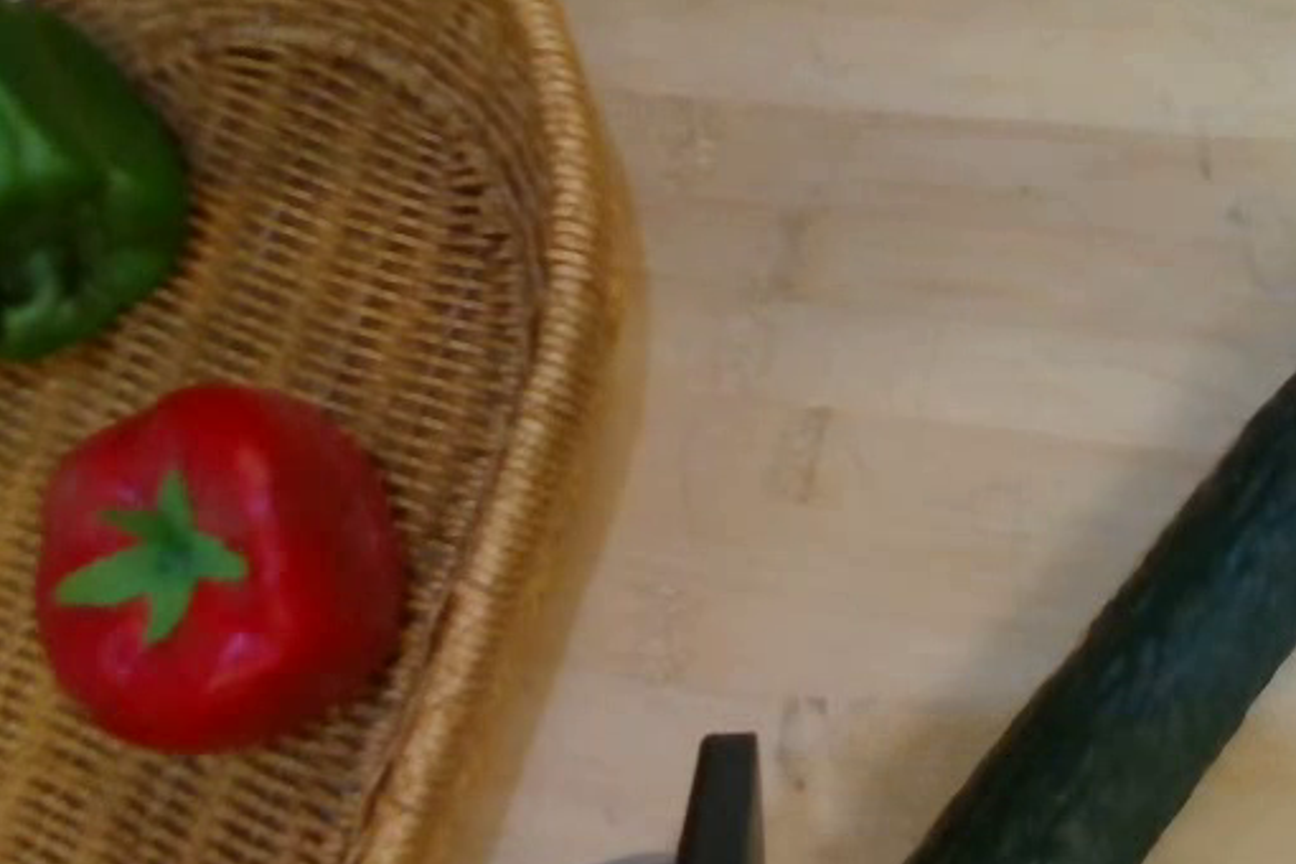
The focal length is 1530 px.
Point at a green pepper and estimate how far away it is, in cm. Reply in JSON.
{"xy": [74, 207], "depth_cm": 35.9}
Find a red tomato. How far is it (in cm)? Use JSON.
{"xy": [217, 570], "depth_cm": 32.1}
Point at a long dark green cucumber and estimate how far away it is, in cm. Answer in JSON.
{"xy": [1264, 565], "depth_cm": 30.1}
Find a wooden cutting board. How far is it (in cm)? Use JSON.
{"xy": [1012, 283], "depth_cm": 36.3}
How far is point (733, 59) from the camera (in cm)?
38.9
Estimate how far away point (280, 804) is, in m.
0.375
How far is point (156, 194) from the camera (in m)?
0.382
